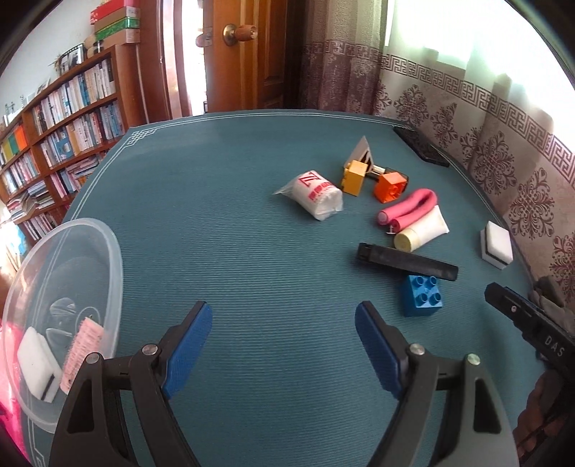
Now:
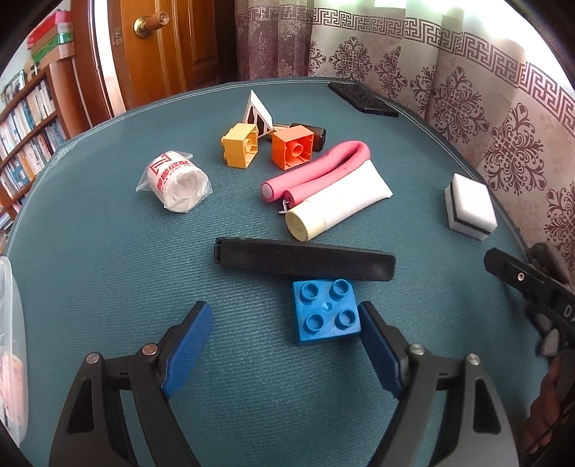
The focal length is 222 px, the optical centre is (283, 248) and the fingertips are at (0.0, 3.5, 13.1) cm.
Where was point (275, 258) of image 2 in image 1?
[402, 259]
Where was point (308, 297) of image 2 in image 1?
[419, 284]
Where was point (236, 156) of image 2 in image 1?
[353, 186]
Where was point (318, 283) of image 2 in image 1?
[422, 277]
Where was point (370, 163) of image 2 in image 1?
[438, 207]
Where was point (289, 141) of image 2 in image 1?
[393, 184]
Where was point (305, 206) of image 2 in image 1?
[409, 232]
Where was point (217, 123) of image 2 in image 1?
[318, 150]
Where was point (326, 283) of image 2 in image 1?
[425, 277]
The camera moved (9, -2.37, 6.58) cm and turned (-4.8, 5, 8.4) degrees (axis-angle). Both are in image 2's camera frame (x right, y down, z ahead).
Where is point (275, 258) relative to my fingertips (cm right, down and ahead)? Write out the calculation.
Match in image 1: (402, 259)
Lens distortion: too large to triangulate
Depth by eye ~ 11.5 cm
Right of the camera = (x - centre x) * depth / focal length = (275 - 283) * 11.5 / 222 = -0.4 cm
Down from the camera = (y - centre y) * depth / focal length = (258 - 248) * 11.5 / 222 = 0.5 cm
From the fingertips = (right, down, depth) - fingertips = (-0.4, 0.5, 11.5) - (0.0, 3.5, 13.1) = (-0.4, -3.0, -1.6) cm
Between the fingers? no
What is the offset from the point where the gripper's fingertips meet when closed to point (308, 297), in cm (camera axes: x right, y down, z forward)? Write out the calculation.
Match in image 1: (419, 284)
Lens distortion: too large to triangulate
Depth by eye ~ 10.6 cm
Right of the camera = (x - centre x) * depth / focal length = (308 - 283) * 10.6 / 222 = 1.2 cm
Down from the camera = (y - centre y) * depth / focal length = (297 - 248) * 10.6 / 222 = 2.3 cm
From the fingertips = (right, down, depth) - fingertips = (1.2, 2.3, 10.6) - (0.0, 3.5, 13.1) = (1.2, -1.2, -2.5) cm
Between the fingers? maybe
